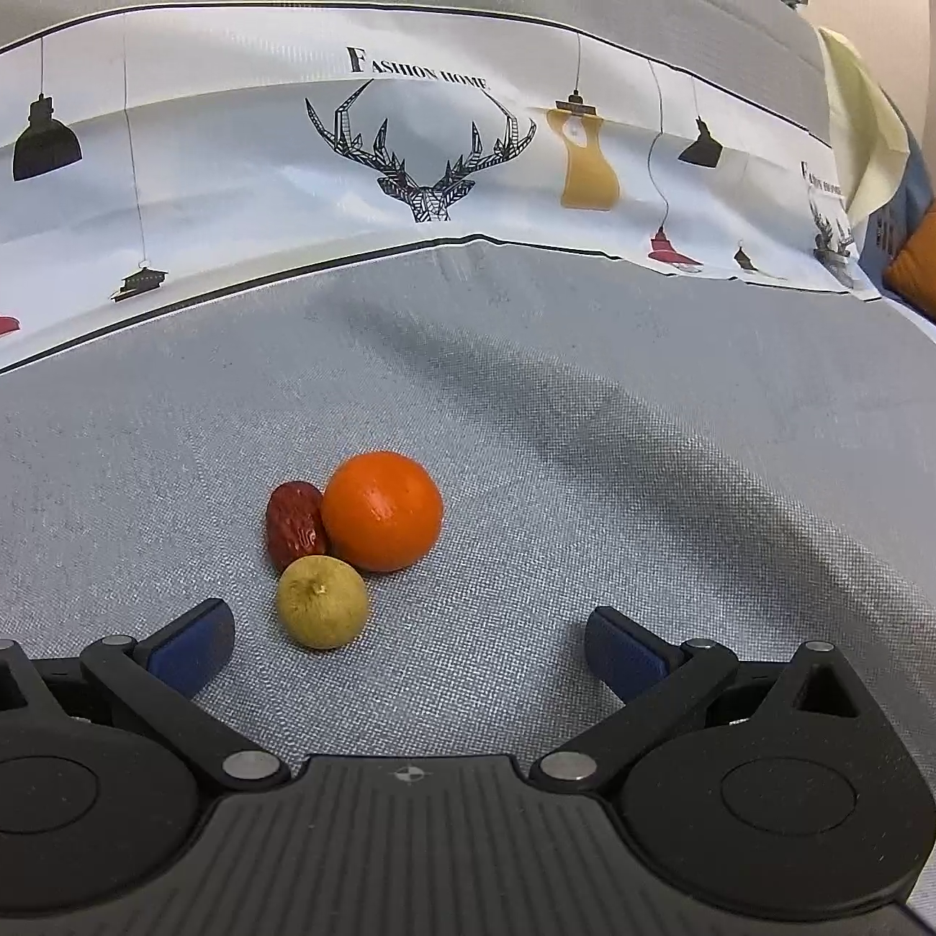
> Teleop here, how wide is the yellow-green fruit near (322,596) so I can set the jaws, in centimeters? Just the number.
2.4
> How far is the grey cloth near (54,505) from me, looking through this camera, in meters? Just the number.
0.167
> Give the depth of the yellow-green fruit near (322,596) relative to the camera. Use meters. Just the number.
0.133
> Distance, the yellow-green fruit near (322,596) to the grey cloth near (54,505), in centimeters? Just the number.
11.6
